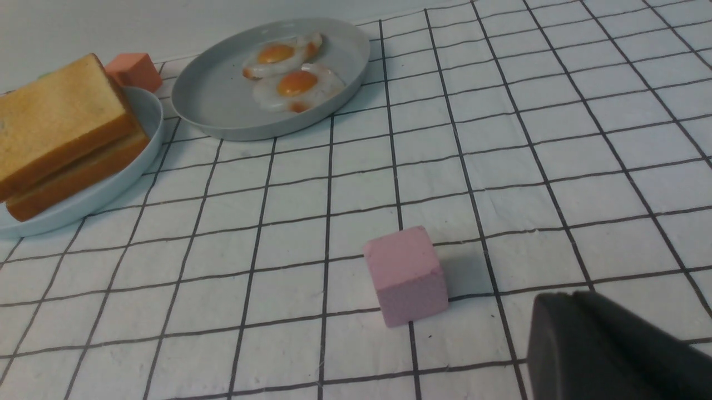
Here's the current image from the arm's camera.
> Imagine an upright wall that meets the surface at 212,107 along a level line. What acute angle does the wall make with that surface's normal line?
~3 deg
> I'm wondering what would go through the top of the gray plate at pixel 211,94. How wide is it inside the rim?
~169 mm
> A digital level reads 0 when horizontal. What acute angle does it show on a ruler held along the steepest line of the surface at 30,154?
~7 deg
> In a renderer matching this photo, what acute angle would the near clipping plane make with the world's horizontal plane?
~47 deg
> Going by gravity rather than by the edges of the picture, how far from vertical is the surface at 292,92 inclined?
~78 deg
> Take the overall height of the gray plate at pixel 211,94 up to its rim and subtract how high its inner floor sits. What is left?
~15 mm
